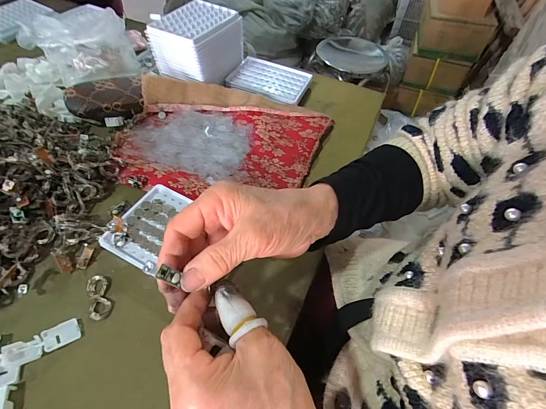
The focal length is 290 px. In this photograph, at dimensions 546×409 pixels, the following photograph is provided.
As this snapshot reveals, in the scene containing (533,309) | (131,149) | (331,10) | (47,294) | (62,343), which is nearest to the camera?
(533,309)

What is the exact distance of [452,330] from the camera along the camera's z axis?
0.158 m

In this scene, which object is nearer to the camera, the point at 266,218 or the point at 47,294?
the point at 266,218

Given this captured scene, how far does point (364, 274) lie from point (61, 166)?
1.305 feet

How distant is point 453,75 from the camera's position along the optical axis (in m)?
1.471

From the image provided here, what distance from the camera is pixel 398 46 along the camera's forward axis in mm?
1576

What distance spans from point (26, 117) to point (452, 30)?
162.4 cm

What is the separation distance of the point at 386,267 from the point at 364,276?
44 mm

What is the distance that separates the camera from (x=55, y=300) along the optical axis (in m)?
0.292

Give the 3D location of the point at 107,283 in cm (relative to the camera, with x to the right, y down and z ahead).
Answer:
(-17.0, 8.2, 30.3)

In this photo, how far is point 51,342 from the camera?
0.264 metres

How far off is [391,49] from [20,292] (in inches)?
71.68

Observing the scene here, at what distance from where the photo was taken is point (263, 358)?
18.1cm

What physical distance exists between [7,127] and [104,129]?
12.5cm

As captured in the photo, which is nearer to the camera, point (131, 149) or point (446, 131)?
point (446, 131)

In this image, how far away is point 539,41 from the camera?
39.68 inches

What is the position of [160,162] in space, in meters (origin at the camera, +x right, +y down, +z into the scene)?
(-0.152, -0.058, 0.395)

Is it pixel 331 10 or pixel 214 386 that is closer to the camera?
pixel 214 386

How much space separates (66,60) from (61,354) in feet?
1.432

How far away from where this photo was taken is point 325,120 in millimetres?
456

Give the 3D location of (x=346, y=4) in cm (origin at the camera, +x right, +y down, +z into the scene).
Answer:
(36.1, -97.6, 140.2)

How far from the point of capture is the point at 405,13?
2130 mm

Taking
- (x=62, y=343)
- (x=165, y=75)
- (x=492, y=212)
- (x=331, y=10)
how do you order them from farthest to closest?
(x=331, y=10) > (x=165, y=75) > (x=62, y=343) > (x=492, y=212)
